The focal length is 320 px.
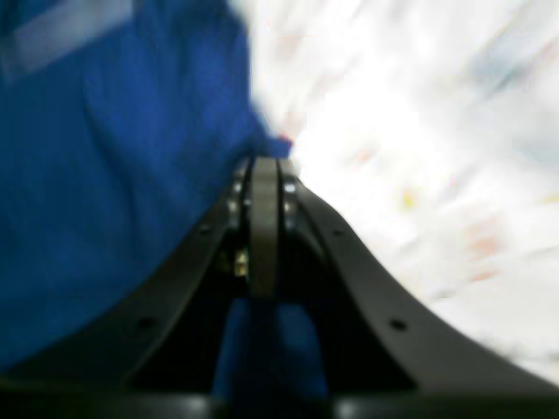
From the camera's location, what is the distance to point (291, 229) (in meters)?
0.093

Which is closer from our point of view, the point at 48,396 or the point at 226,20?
the point at 48,396

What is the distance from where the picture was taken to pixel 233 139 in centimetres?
14.3

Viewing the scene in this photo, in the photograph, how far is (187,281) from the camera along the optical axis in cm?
6.7

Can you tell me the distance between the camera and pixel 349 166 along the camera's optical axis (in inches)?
5.74

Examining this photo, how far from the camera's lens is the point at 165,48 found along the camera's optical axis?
0.502ft

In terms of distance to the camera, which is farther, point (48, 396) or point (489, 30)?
point (489, 30)

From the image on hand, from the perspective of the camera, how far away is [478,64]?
140 mm

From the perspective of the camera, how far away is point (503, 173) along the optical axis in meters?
0.134

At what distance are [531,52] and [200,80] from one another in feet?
0.474

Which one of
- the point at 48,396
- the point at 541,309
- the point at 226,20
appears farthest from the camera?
the point at 226,20

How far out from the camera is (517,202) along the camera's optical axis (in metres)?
0.132

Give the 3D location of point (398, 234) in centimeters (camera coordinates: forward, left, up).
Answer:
(13.9, -5.1, -1.1)

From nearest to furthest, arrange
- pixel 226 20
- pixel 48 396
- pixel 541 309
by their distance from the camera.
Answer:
1. pixel 48 396
2. pixel 541 309
3. pixel 226 20

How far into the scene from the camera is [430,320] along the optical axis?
0.196 ft

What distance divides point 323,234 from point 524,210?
0.100 m

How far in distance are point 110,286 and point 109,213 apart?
33 mm

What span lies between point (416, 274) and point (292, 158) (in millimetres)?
74

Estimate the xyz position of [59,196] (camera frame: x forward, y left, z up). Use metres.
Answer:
(0.144, 0.102, 0.006)

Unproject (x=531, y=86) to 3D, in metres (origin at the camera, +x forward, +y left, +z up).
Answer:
(0.136, -0.106, 0.052)

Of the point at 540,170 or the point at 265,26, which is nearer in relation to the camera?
the point at 540,170

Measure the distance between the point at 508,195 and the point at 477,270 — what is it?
3.4 cm

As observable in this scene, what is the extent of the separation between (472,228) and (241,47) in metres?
0.133
